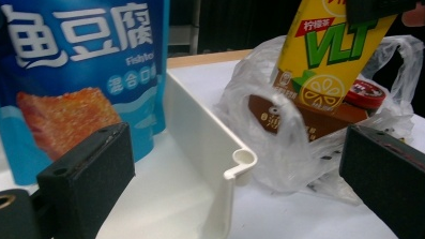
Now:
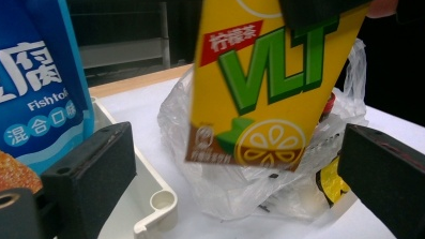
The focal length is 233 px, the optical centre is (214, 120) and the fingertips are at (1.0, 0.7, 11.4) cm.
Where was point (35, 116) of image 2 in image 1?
[130, 70]
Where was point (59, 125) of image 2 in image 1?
[144, 83]
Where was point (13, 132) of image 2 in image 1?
[113, 81]
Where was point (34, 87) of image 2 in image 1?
[132, 44]
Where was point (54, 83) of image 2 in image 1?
[146, 43]
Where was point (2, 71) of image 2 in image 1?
[112, 26]
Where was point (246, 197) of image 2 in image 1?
[301, 172]
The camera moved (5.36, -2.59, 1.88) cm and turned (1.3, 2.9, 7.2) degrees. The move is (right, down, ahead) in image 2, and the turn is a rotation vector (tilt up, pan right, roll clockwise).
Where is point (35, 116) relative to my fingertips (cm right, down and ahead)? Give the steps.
Match in image 1: (130, 70)
Lens distortion: small
With the camera's turn undone = (130, 70) rotated by (-1.3, -2.9, -7.2) degrees = (111, 86)
Shift in x = 111 - 35 = 76 px
Pixels from centre = 111 - 214 = -103 px
Depth = (focal length * move right - pixels from centre * move ahead) / shift = (233 * 5.36 - (-103) * 1.88) / 76 = (1248.88 - (-193.64)) / 76 = 1442.52 / 76 = 19.0 cm
Right of the camera: about -14.8 cm
Down from the camera: about -0.3 cm
From the fingertips = (right, down, depth) - fingertips = (-14.8, -0.3, 19.0) - (1.0, 0.7, 11.4) = (-15.8, -1.0, 7.6) cm
If I closed now, would that point be between the fingertips? no
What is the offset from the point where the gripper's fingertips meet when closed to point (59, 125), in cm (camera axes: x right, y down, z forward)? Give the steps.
Match in image 1: (144, 83)
Lens distortion: small
With the camera's turn undone = (144, 83) rotated by (-1.3, -2.9, -7.2) degrees = (127, 98)
Shift in x = 127 - 59 = 68 px
Pixels from centre = 127 - 214 = -87 px
Depth = (focal length * move right - pixels from centre * move ahead) / shift = (233 * 5.36 - (-87) * 1.88) / 68 = (1248.88 - (-163.56)) / 68 = 1412.44 / 68 = 20.8 cm
Right of the camera = (x - centre x) * depth / focal length = (59 - 214) * 20.8 / 233 = -13.8 cm
Down from the camera = (y - centre y) * depth / focal length = (125 - 120) * 20.8 / 233 = 0.4 cm
From the fingertips = (right, down, depth) - fingertips = (-13.8, 0.4, 20.8) - (1.0, 0.7, 11.4) = (-14.8, -0.3, 9.4) cm
If I closed now, would that point be between the fingertips? no
